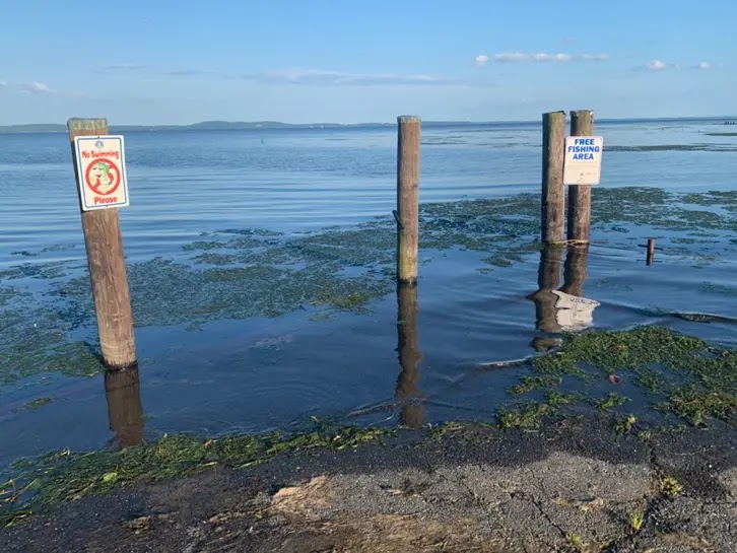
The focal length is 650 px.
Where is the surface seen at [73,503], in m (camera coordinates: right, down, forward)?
(-2.10, 1.62, 4.59)

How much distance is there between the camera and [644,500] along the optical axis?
438 cm

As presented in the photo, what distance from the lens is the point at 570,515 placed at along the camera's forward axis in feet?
13.8

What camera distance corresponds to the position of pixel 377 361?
752 cm

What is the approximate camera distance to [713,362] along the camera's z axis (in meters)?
7.00

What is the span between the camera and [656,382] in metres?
6.62

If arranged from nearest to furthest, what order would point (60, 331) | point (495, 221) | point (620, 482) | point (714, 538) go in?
point (714, 538) → point (620, 482) → point (60, 331) → point (495, 221)

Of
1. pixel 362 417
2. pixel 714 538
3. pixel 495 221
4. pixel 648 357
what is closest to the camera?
pixel 714 538

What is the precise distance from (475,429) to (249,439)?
77.3 inches

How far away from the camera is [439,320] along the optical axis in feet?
29.7

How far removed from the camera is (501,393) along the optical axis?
648cm

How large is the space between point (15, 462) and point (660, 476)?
512 cm

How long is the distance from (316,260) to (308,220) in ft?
19.7

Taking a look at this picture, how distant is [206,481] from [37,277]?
28.6 ft

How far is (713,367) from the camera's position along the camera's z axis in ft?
22.5

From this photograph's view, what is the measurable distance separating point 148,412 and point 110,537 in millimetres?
2296

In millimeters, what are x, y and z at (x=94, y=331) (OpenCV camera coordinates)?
(-3709, 743, 8750)

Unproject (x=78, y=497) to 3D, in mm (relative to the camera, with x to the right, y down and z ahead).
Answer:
(-2098, 1602, 4672)

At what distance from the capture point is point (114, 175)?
6.63 meters

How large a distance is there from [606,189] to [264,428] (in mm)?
21099

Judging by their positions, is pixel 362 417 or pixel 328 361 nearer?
pixel 362 417

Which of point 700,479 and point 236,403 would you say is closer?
point 700,479

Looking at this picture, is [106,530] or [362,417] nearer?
[106,530]
